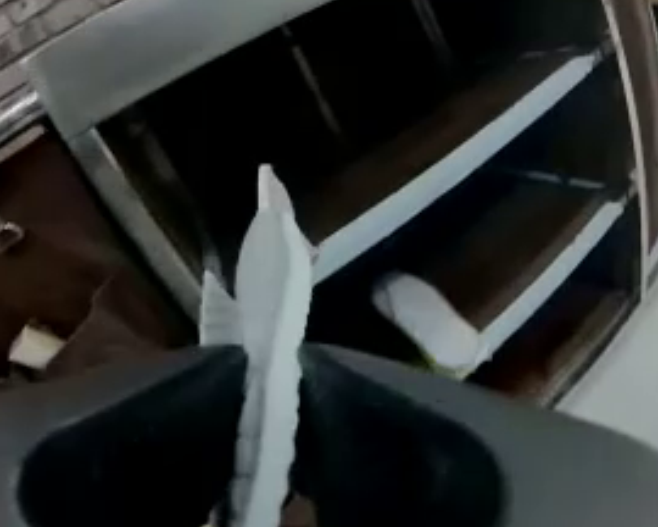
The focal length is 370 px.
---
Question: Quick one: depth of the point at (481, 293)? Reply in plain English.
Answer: 0.658 m from the camera.

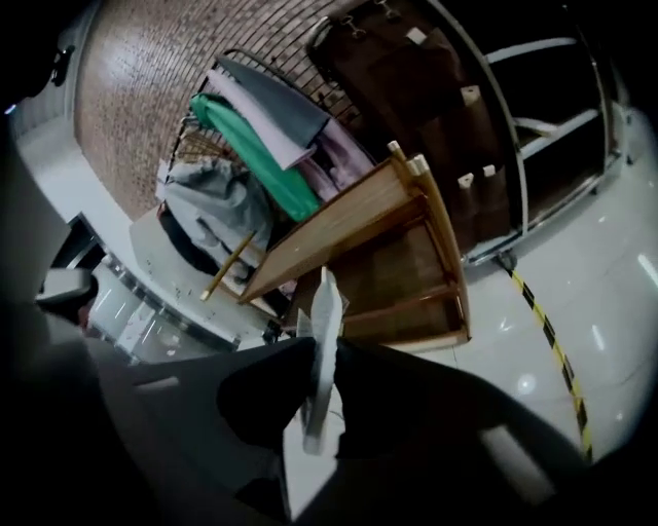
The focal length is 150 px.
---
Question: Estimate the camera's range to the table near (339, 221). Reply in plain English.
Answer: Roughly 0.341 m.

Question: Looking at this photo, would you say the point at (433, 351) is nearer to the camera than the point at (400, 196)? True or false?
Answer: false

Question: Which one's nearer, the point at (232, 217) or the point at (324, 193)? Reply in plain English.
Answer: The point at (324, 193) is closer to the camera.

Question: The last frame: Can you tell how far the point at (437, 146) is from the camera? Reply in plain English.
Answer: The camera is 0.298 m from the point at (437, 146).

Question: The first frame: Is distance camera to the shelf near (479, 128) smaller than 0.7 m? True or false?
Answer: true

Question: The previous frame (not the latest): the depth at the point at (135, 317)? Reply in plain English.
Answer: It's 0.340 m away.

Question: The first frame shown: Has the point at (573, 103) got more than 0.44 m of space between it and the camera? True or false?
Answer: true

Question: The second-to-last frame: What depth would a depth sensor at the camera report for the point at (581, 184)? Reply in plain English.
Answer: About 0.739 m.

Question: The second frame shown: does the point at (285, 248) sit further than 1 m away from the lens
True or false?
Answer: false

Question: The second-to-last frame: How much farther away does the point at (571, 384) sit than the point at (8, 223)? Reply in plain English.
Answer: My estimate is 0.501 m.

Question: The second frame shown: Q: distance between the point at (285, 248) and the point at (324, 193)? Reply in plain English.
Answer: They're about 0.268 m apart.

